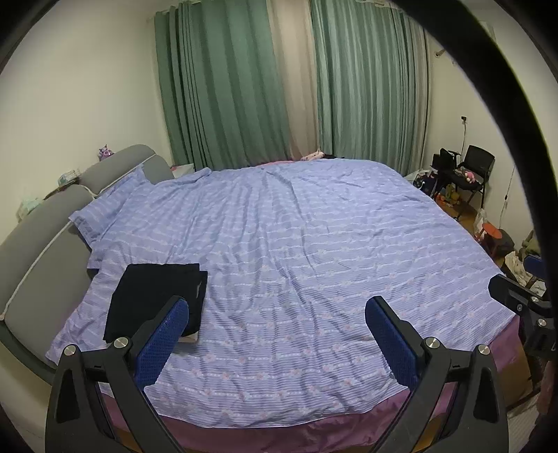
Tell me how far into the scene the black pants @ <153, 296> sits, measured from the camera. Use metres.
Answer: ~0.514m
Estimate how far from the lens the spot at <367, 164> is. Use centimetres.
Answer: ~159.1cm
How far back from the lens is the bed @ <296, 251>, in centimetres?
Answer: ~74.5cm
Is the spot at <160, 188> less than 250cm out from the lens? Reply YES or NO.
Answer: YES
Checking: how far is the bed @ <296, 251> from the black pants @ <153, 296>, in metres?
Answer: ~0.488m
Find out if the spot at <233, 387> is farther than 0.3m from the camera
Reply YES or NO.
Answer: YES
